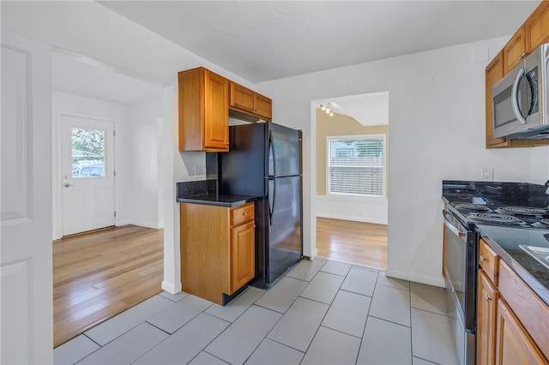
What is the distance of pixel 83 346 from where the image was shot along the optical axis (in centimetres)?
175

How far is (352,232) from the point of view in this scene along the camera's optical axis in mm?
4734

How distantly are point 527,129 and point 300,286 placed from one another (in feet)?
7.13

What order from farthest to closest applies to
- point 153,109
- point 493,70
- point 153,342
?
point 153,109 > point 493,70 > point 153,342

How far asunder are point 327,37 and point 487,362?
2.53 m

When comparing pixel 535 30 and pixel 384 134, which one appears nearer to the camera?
pixel 535 30

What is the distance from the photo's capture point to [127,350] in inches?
67.6

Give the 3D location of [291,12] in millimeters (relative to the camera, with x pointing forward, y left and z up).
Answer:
(1960, -130, 1326)

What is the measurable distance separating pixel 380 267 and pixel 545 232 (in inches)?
79.1

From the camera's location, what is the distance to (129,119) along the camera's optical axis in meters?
5.17

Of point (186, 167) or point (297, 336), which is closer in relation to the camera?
point (297, 336)

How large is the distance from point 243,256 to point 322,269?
1.12 m

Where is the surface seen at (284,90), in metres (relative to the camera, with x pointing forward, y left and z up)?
(3.44, -0.13, 1.26)

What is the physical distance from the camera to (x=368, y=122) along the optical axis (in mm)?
5238

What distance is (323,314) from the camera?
2.13 metres

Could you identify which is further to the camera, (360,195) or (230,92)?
(360,195)

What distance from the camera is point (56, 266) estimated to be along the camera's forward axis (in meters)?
3.08

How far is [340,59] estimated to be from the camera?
111 inches

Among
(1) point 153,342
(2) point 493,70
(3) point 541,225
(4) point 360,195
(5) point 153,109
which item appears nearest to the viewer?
(3) point 541,225

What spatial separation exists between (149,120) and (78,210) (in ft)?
6.80

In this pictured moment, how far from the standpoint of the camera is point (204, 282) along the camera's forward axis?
7.86ft

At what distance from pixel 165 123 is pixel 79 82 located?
2366 millimetres

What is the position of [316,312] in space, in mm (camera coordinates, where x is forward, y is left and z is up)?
(2164, -358, -1117)
